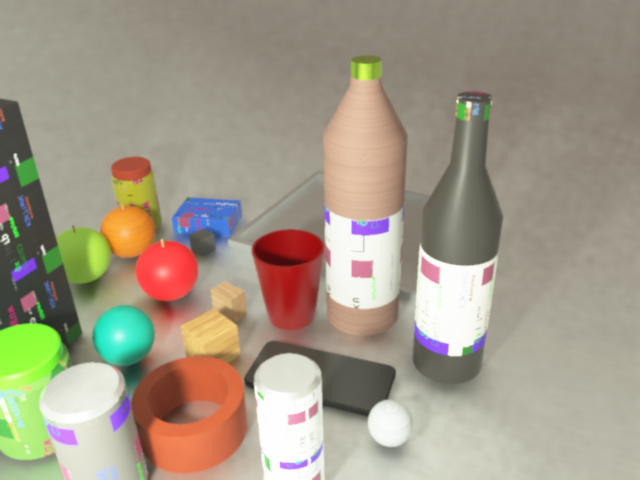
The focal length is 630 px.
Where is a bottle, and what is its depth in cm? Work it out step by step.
Pixel: (458, 254)
Opposite edges: (421, 234), (499, 240)
Size in the image = sqrt((499 - 421)^2 + (240 - 234)^2) = 78 px
Physical size ≈ 7.2 cm
Distance = focal length * physical size / size in the image = 630 * 7.2 / 78 = 58.2 cm
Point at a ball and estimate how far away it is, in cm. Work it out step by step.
Pixel: (390, 423)
Opposite edges: (391, 400), (391, 446)
Size in the image = 446 - 400 = 46 px
Physical size ≈ 4.1 cm
Distance = focal length * physical size / size in the image = 630 * 4.1 / 46 = 56.2 cm
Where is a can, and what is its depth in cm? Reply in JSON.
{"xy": [92, 424], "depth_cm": 49.0}
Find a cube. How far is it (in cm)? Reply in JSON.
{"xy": [202, 242], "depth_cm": 89.1}
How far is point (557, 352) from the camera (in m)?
0.711
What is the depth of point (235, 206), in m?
0.966
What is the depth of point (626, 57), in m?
1.698
